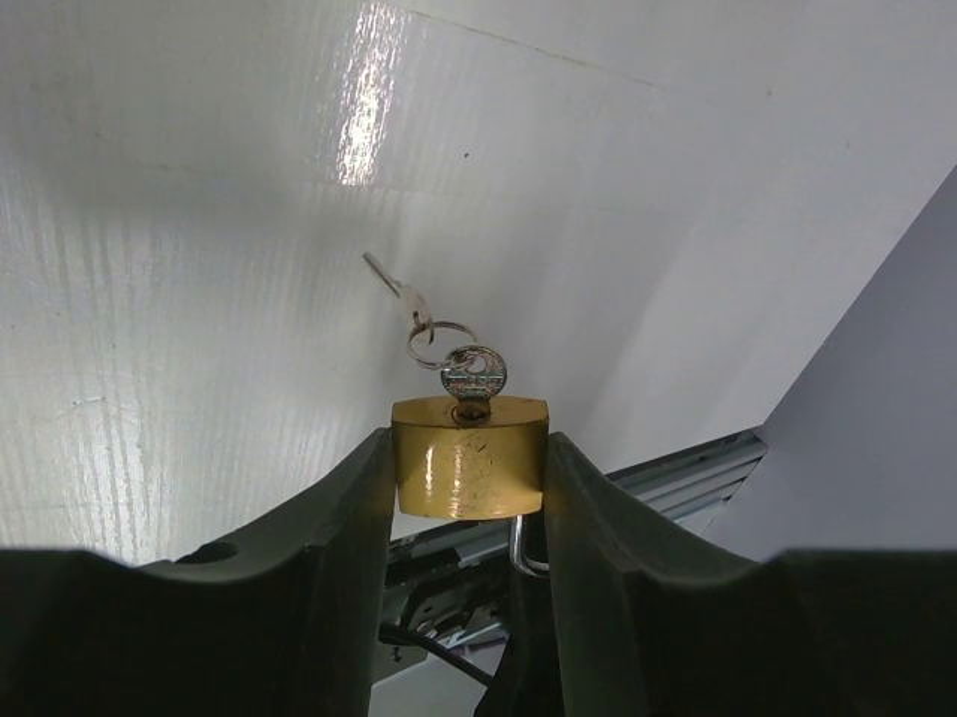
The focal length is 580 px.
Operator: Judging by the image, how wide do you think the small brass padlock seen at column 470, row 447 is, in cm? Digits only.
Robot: 3.7
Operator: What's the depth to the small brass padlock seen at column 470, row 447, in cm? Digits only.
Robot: 13.1
